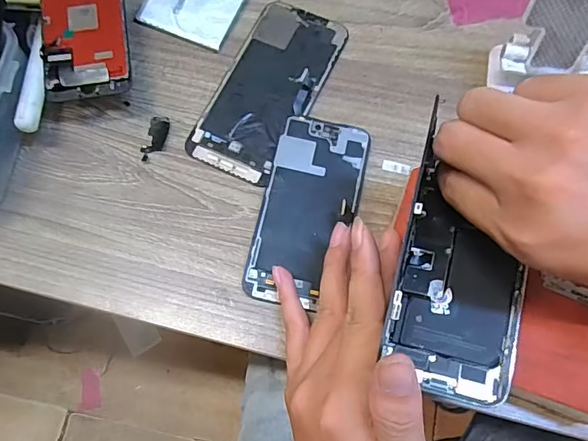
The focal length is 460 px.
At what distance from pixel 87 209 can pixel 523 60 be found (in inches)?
13.06

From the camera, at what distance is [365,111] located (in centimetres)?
37.2

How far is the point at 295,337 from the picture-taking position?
0.291 metres

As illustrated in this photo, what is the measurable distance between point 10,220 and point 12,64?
0.111 m

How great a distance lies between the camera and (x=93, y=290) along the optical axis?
0.319 metres

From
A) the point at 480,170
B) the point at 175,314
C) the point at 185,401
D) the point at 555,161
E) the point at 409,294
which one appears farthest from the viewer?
the point at 185,401

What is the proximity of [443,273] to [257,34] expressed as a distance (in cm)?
24.6

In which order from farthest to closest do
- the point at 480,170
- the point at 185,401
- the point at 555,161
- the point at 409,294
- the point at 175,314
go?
the point at 185,401 → the point at 175,314 → the point at 409,294 → the point at 480,170 → the point at 555,161

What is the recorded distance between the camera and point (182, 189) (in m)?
0.347

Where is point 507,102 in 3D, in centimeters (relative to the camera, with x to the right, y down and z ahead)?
(9.7, -5.3, 22.0)

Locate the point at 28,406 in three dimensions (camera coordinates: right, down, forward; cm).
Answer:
(-58.0, 40.5, 96.3)

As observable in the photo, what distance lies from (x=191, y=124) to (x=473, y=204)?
22.2 cm

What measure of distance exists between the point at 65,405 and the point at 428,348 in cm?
95.8

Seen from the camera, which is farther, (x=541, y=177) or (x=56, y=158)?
(x=56, y=158)

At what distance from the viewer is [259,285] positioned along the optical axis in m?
0.320

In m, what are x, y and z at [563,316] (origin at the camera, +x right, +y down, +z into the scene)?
(0.160, 0.058, 0.281)

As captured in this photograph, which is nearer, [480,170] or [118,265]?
[480,170]

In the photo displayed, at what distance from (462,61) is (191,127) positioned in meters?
0.221

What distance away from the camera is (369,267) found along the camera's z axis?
0.244 metres

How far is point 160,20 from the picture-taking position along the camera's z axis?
1.277 feet

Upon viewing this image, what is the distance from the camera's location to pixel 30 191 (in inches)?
13.52

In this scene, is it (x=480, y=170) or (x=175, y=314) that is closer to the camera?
(x=480, y=170)

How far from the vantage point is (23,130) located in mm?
333
